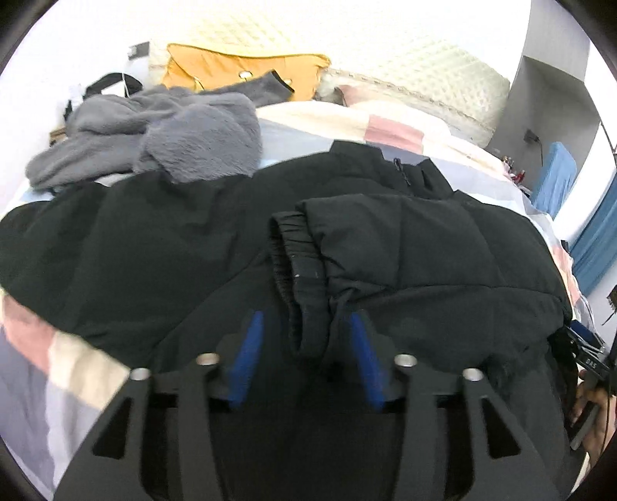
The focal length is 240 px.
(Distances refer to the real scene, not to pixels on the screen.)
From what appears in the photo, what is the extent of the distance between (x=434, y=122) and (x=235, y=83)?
70.9cm

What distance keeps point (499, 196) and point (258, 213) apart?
2.258 feet

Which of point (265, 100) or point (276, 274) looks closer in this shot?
point (276, 274)

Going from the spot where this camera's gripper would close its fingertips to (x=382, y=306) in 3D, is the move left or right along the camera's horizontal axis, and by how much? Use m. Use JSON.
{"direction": "right", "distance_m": 0.052}

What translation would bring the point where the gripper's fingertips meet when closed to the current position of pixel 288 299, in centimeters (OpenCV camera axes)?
(-1.1, -0.4, 2.9)

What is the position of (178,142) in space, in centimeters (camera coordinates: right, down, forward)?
(-19.4, -17.1, 30.0)

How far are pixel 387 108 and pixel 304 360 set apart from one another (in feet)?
2.652

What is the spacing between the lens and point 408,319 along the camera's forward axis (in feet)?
0.473

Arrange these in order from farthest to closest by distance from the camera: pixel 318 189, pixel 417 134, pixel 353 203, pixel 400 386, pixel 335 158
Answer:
pixel 417 134 → pixel 335 158 → pixel 318 189 → pixel 353 203 → pixel 400 386

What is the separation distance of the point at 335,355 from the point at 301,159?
9.66 inches

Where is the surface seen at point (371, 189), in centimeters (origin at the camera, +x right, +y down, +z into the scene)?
(8.1, -7.9, 27.5)

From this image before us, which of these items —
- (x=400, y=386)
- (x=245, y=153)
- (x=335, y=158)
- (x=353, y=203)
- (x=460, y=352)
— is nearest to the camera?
(x=400, y=386)

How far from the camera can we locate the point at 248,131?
386 mm

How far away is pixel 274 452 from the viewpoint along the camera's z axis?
0.104 metres

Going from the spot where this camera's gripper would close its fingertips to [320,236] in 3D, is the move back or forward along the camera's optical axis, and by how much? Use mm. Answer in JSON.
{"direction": "forward", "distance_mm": 29}

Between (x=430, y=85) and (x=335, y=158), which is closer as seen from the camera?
(x=335, y=158)

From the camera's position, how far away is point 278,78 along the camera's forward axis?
590 millimetres

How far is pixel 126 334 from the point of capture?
0.129 meters

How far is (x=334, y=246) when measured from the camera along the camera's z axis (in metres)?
0.155

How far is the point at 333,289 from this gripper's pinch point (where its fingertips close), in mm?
29

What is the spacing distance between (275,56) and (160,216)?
0.787 metres

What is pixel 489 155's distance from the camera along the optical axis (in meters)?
0.670

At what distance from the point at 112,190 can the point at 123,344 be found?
0.589 ft

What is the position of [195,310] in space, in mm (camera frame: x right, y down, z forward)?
(-82, 43, 163)

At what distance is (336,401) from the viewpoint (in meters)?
0.131

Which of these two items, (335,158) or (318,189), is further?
(335,158)

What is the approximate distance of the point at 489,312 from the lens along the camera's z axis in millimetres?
134
